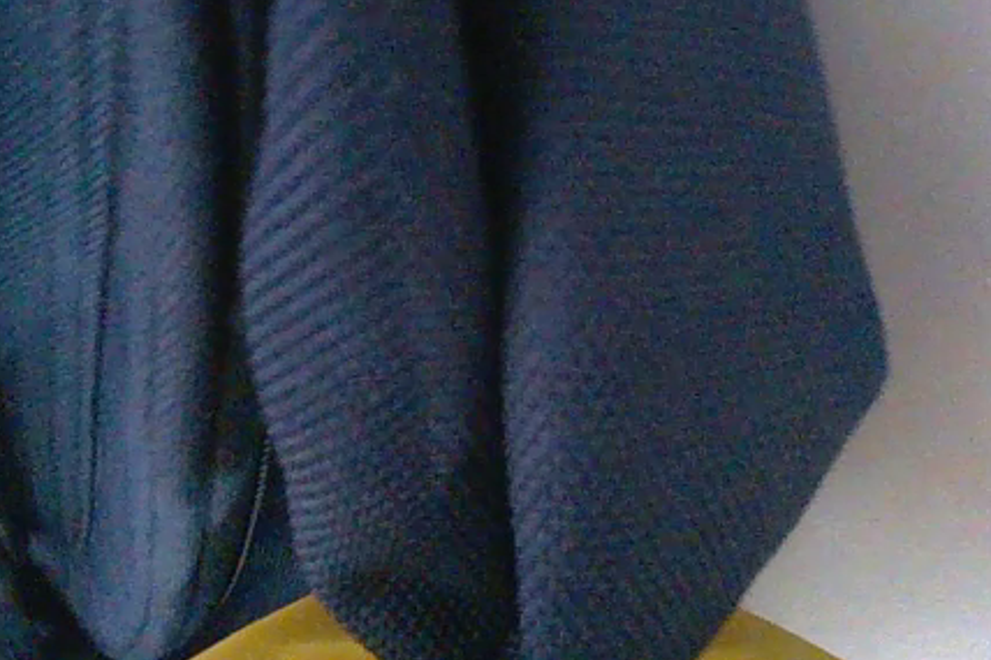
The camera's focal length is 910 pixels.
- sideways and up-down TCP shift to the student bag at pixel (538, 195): 0.001 meters right; 0.048 meters up
